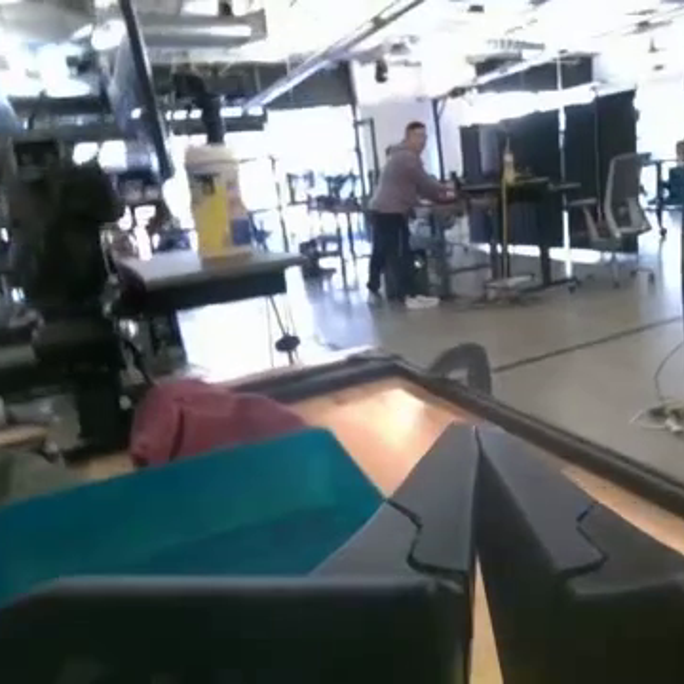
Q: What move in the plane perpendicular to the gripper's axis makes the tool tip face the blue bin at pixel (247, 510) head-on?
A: Left: 5.9 in, then down: 9.5 in
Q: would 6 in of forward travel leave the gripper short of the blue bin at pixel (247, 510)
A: Yes
